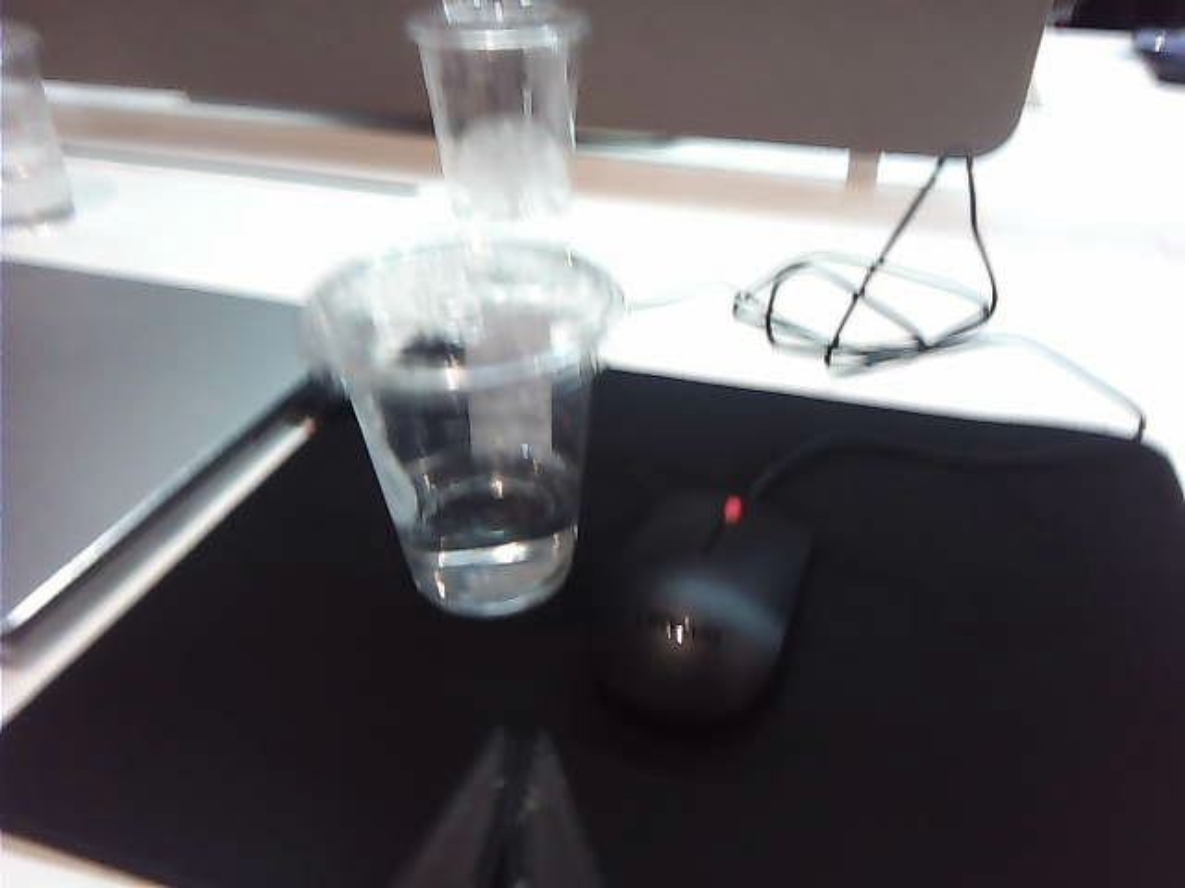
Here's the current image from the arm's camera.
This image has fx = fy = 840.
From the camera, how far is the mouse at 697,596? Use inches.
roughly 9.9 in
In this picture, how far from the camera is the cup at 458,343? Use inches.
roughly 9.7 in
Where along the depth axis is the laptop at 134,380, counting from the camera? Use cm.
roughly 38.2 cm
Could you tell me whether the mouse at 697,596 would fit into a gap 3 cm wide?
no
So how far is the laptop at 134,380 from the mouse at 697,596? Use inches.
roughly 11.1 in
